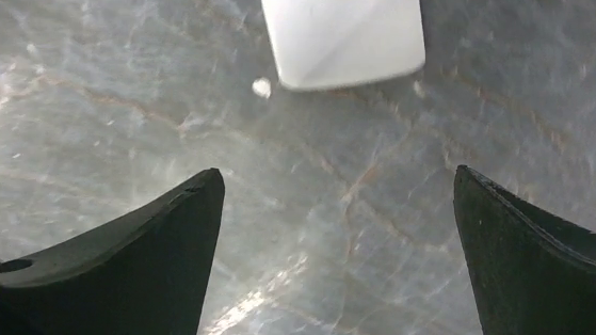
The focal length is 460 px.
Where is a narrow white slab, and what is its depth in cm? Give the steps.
Pixel: (344, 20)
Edge pixels: (269, 39), (420, 10)
Size in pixels = √((420 - 269)² + (39 - 10)²) = 154 px
Physical size ≈ 4.9 cm
Depth = focal length · physical size / size in pixels = 460 · 4.9 / 154 = 14.6 cm
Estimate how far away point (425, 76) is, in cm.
16.2
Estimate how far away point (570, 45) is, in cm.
15.5
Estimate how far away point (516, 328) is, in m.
0.095
